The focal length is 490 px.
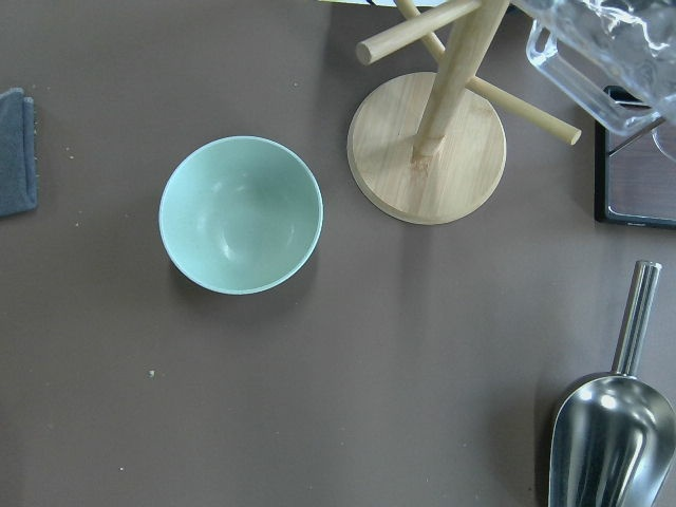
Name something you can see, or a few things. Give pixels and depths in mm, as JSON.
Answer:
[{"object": "steel scoop", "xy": [611, 433], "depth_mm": 391}]

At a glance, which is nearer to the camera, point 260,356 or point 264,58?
point 260,356

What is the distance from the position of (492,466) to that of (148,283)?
1.129 ft

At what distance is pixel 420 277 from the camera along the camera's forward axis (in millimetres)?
448

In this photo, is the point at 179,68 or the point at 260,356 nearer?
the point at 260,356

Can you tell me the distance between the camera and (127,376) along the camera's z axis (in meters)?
0.432

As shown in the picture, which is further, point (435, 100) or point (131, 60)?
point (131, 60)

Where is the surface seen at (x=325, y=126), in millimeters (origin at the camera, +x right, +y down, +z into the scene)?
(-13, -122, 476)

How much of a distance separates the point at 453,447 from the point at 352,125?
306mm

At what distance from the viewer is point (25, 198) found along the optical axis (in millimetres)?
447

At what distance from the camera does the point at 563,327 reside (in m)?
0.439

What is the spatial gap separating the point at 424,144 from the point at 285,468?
0.306 meters

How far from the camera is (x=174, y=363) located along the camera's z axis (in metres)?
0.434

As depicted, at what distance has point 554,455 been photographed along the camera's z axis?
1.302ft

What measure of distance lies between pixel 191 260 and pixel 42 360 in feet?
0.556

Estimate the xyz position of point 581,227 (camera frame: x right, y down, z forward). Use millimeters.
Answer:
(226, -23, 456)

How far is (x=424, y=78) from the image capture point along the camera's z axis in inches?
18.62

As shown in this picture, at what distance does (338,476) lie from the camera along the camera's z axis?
1.364 ft
